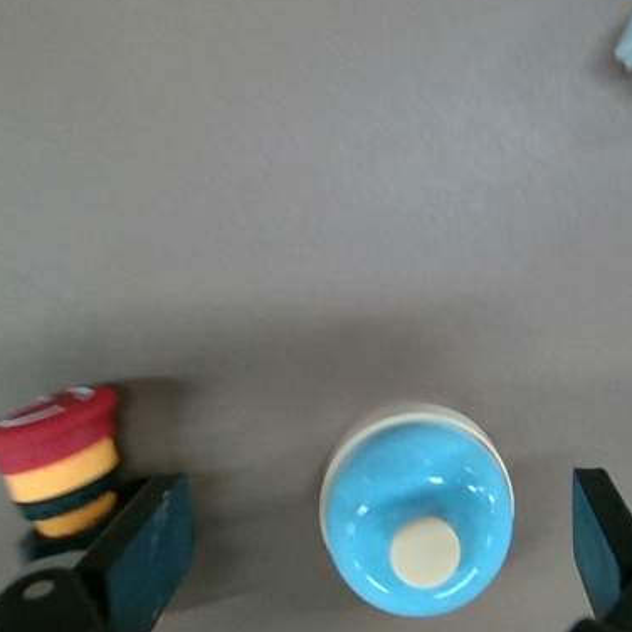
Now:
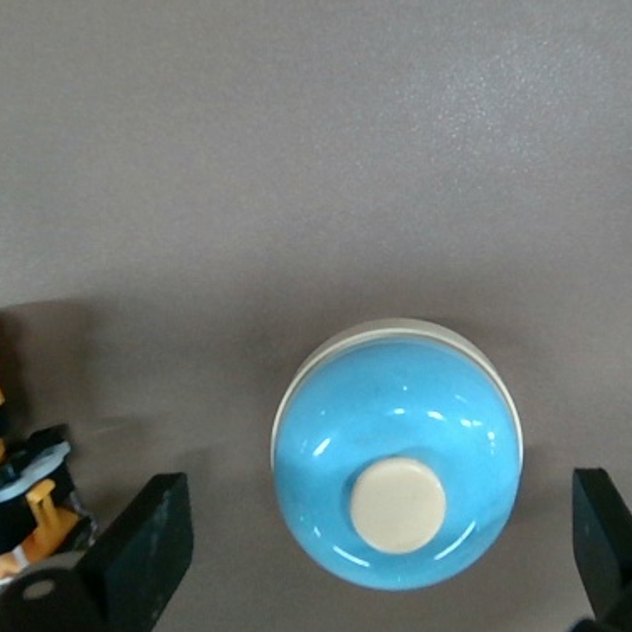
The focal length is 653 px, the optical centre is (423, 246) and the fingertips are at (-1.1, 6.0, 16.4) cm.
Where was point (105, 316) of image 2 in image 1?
[193, 390]
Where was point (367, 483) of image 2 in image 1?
[402, 537]
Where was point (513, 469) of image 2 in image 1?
[508, 522]
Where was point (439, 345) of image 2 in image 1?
[452, 427]
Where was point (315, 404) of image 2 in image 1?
[360, 472]
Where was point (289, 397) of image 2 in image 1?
[339, 462]
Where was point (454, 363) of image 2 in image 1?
[463, 442]
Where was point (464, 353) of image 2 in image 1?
[470, 433]
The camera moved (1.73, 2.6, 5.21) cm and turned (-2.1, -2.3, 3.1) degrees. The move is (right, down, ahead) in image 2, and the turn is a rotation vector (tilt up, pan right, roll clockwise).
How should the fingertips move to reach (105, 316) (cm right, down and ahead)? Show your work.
In image 1: (193, 390)
Lens distortion: small
With the camera's turn undone = (193, 390) rotated by (2.1, 2.3, -3.1) degrees = (231, 375)
Disparity in x = 231 − 105 = 126 px
Pixels from centre = 231 − 423 = -192 px
Depth = (focal length × move right − pixels from centre × move ahead) / disparity = (653 × 1.73 − (-192) × 5.21) / 126 = (1129.69 − (-1000.32)) / 126 = 2130.01 / 126 = 16.9 cm
Right of the camera = (x − centre x) × depth / focal length = (105 − 423) × 16.9 / 653 = -8.2 cm
Down from the camera = (y − centre y) × depth / focal length = (316 − 246) × 16.9 / 653 = 1.8 cm
Offset = (right, down, depth) − fingertips = (-8.2, 1.8, 16.9) − (-1.1, 6.0, 16.4) = (-7.1, -4.2, 0.5) cm
Between the fingers? no
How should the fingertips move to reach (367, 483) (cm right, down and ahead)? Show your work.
In image 1: (402, 537)
Lens distortion: small
With the camera's turn undone = (402, 537) rotated by (2.1, 2.3, -3.1) degrees = (443, 509)
Disparity in x = 443 − 367 = 76 px
Pixels from centre = 443 − 423 = 20 px
Depth = (focal length × move right − pixels from centre × move ahead) / disparity = (653 × 1.73 − 20 × 5.21) / 76 = (1129.69 − 104.2) / 76 = 1025.49 / 76 = 13.5 cm
Right of the camera = (x − centre x) × depth / focal length = (367 − 423) × 13.5 / 653 = -1.2 cm
Down from the camera = (y − centre y) × depth / focal length = (483 − 246) × 13.5 / 653 = 4.9 cm
Offset = (right, down, depth) − fingertips = (-1.2, 4.9, 13.5) − (-1.1, 6.0, 16.4) = (-0.1, -1.1, -2.9) cm
Between the fingers? maybe
